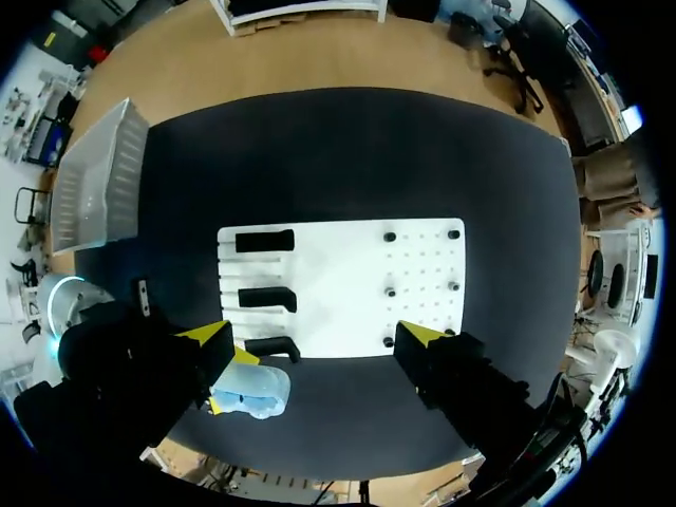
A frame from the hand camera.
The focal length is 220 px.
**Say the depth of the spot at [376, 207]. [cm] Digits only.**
24.4

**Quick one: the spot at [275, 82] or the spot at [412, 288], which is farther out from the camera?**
spot at [275, 82]

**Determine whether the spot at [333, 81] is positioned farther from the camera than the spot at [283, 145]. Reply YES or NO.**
YES

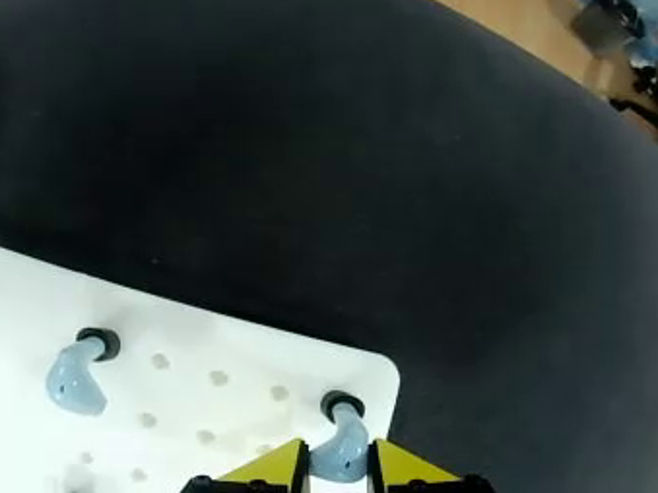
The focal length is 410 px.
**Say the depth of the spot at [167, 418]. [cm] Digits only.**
11.8

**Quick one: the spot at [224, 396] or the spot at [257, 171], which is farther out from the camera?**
spot at [257, 171]

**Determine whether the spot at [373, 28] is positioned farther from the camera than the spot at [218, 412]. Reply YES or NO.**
YES

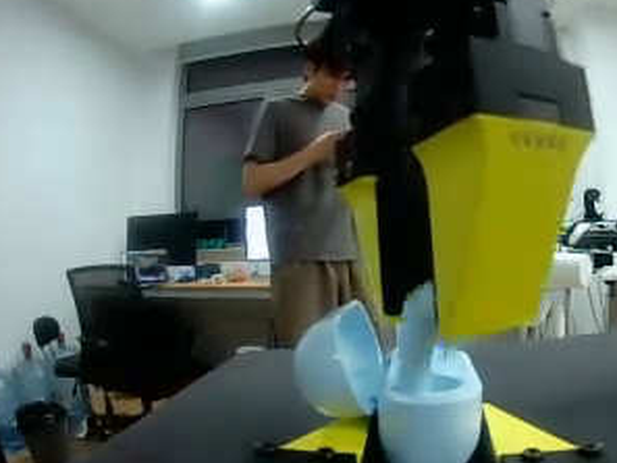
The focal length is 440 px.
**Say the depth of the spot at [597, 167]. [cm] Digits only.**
231.0

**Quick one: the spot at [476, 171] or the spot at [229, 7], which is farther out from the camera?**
spot at [229, 7]

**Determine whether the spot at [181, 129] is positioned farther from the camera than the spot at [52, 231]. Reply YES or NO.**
YES

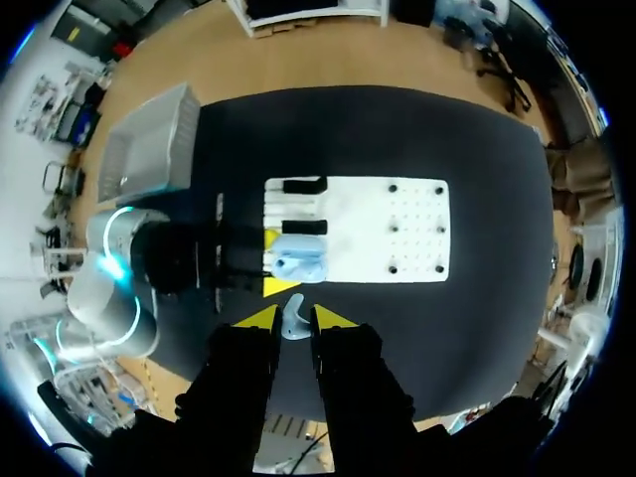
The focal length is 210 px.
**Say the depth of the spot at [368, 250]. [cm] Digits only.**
30.0

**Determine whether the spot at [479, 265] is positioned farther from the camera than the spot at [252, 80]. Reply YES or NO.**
NO

